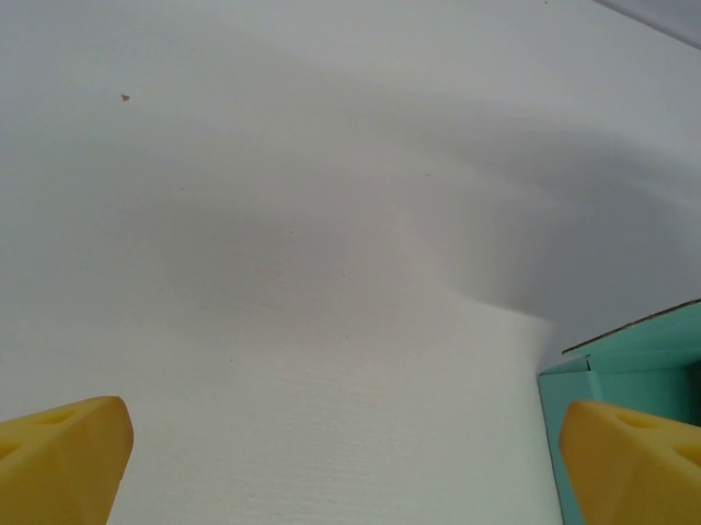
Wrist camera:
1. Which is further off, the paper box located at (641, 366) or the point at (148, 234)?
the paper box located at (641, 366)
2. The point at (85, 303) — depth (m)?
around 0.205 meters
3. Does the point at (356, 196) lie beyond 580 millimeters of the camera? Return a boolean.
false
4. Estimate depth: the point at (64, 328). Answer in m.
around 0.199 meters
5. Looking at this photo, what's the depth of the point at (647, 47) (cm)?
around 43.8 centimeters
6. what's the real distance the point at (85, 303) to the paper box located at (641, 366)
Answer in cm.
around 33.1 centimeters
